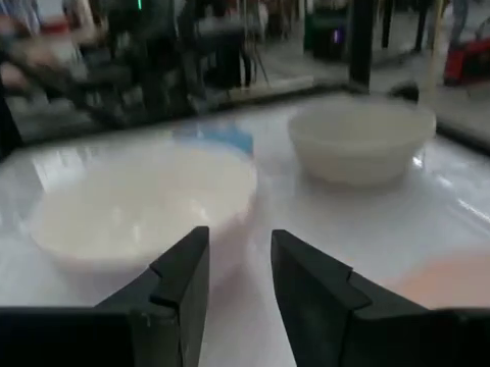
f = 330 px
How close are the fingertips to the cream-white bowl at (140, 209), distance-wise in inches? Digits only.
9.8
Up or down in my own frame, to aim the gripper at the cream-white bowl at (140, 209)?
down
